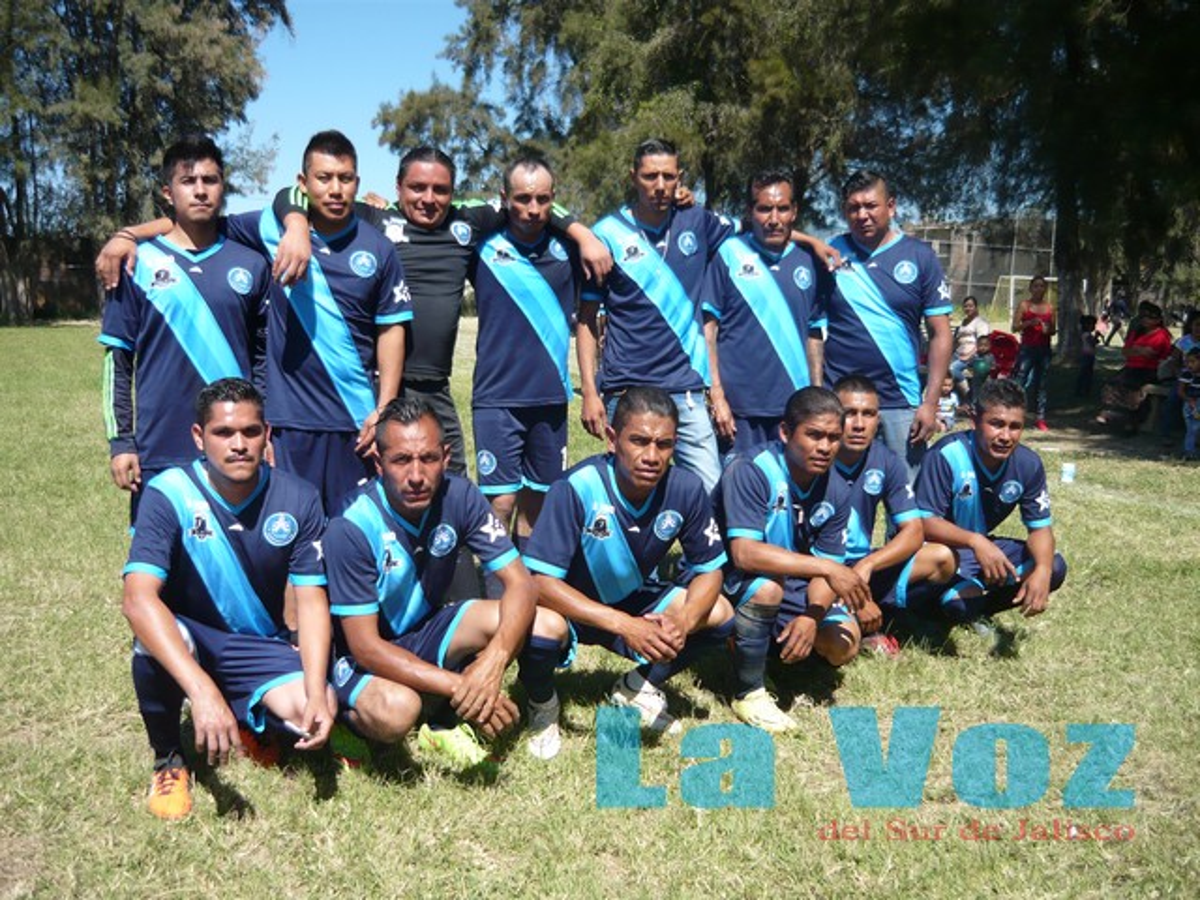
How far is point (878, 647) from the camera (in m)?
3.81
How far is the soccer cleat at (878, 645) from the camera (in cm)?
386.0
